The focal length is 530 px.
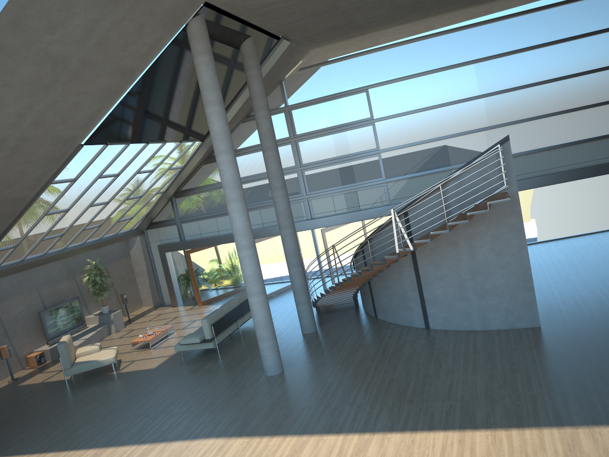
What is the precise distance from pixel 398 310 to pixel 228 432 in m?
4.86

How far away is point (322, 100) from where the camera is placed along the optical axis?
1553 centimetres

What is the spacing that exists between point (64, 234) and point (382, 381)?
9694 mm

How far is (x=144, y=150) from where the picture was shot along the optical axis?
43.3 ft

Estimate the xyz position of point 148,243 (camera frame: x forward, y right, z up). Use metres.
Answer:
(19.25, -5.68, -0.55)

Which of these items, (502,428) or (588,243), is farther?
(588,243)

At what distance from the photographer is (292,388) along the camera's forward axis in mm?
9524

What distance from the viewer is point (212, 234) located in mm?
17716

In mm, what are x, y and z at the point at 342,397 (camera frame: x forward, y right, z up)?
(8738, 626, -2793)

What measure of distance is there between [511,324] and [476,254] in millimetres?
1484

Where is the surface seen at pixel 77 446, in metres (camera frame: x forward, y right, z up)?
(9.01, -3.89, -3.73)

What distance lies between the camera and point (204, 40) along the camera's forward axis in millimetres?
9682

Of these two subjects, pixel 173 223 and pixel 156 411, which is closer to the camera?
pixel 156 411

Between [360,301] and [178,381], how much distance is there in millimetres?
5412

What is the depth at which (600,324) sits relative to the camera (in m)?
9.44

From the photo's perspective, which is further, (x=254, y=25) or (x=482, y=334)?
(x=254, y=25)

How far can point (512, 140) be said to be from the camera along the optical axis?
579 inches

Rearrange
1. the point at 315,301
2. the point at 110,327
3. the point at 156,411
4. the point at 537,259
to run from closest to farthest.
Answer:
the point at 156,411 < the point at 315,301 < the point at 537,259 < the point at 110,327

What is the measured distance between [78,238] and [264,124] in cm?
711

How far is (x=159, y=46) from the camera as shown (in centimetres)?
972

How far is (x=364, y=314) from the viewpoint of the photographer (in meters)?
13.1

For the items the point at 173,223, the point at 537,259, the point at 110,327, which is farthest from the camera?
the point at 173,223

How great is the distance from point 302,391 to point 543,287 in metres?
6.48
